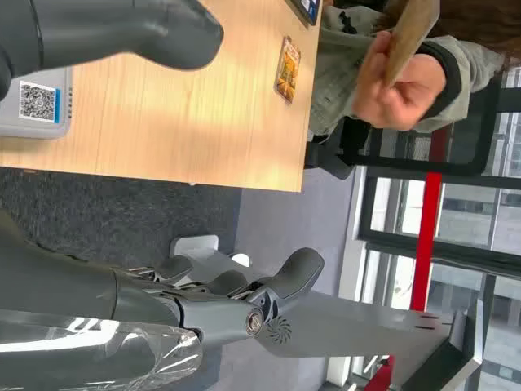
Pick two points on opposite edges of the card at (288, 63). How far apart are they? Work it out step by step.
Physical size ≈ 8.8 cm
Opposite edges: (283, 96), (292, 43)
Size in the image = √((292 − 283)² + (96 − 43)²) = 54 px
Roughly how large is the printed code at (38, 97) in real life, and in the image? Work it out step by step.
Physical size ≈ 2.3 cm
Opposite edges: (35, 119), (40, 85)
Size in the image = √((40 − 35)² + (119 − 85)²) = 34 px
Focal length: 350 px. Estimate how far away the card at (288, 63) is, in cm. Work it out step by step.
Distance = focal length × physical size / size in the image = 350 × 8.8 / 54 = 57.0 cm
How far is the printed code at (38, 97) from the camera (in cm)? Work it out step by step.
Distance = focal length × physical size / size in the image = 350 × 2.3 / 34 = 23.7 cm
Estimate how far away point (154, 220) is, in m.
1.490
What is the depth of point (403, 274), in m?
4.173
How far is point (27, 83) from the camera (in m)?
0.227
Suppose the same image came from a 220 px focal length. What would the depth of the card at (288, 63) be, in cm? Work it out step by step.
Distance = focal length × physical size / size in the image = 220 × 8.8 / 54 = 35.9 cm
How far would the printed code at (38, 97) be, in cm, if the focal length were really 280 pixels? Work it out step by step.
Distance = focal length × physical size / size in the image = 280 × 2.3 / 34 = 18.9 cm
